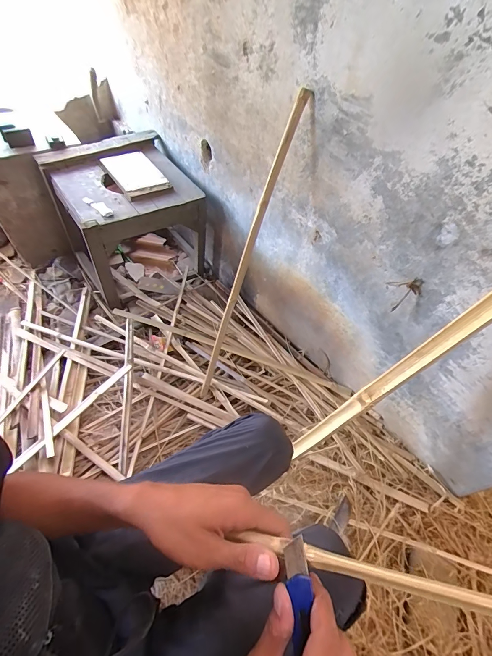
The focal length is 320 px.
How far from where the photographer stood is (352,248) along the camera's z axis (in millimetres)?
773

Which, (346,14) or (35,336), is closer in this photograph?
(346,14)

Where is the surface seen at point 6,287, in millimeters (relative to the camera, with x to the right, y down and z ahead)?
(-915, -153, 1204)

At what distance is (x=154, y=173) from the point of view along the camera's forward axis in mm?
1055

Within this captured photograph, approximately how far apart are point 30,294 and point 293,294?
968 millimetres

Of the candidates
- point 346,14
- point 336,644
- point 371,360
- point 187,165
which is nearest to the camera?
point 336,644

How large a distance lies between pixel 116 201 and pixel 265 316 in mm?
648

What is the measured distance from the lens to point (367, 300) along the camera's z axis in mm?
812

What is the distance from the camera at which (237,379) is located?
3.547 feet

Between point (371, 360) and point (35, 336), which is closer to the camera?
point (371, 360)

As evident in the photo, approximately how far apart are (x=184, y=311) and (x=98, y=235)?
40.5cm

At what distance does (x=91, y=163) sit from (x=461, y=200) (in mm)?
1065

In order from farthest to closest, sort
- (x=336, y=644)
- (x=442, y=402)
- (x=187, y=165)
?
(x=187, y=165), (x=442, y=402), (x=336, y=644)

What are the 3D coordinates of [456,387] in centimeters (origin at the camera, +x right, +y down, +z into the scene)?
(48.6, 13.7, 72.8)

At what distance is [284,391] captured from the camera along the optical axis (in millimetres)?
1076

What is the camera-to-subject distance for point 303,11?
1.966ft

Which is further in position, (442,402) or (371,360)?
(371,360)

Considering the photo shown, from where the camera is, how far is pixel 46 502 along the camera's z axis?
35.0 cm

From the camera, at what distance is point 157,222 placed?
1007 mm

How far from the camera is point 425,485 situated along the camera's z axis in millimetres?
887

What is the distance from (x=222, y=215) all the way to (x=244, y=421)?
2.561ft

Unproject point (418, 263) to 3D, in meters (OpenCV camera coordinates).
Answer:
(0.361, -0.134, 0.660)

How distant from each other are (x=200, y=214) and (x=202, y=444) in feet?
2.59
